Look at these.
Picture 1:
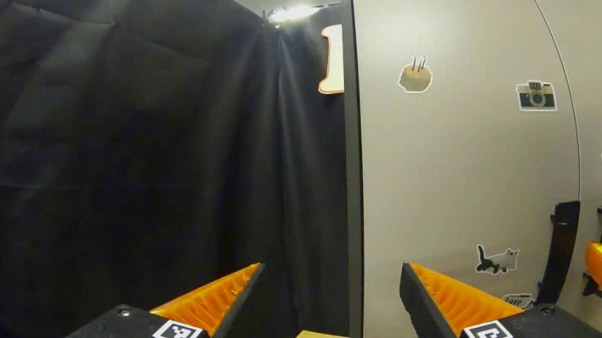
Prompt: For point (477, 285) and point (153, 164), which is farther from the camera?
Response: point (153, 164)

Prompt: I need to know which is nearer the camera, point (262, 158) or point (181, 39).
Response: point (181, 39)

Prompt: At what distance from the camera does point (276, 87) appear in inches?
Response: 42.8

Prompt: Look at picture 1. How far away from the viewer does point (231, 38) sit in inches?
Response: 32.3

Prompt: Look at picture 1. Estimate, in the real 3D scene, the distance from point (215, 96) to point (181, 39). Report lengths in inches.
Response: 9.1

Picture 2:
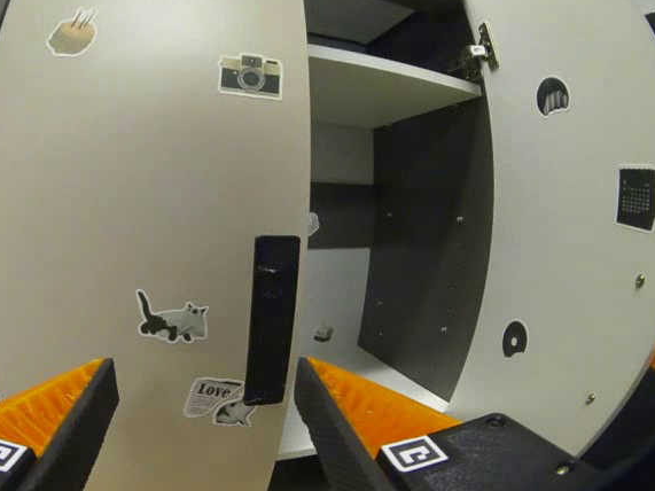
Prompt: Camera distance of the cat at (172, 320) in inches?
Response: 9.6

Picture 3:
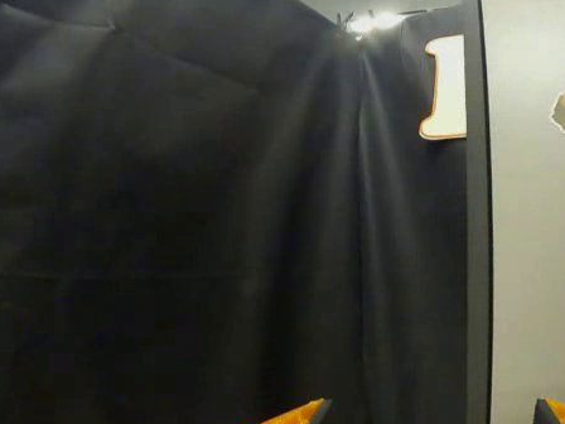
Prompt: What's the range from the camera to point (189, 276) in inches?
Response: 26.3

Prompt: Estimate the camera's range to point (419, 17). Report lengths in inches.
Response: 39.6

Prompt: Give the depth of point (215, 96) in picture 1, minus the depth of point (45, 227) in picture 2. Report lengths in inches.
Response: 23.1

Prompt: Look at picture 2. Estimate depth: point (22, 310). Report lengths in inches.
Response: 7.6

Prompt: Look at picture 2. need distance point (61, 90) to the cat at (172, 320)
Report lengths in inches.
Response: 8.2

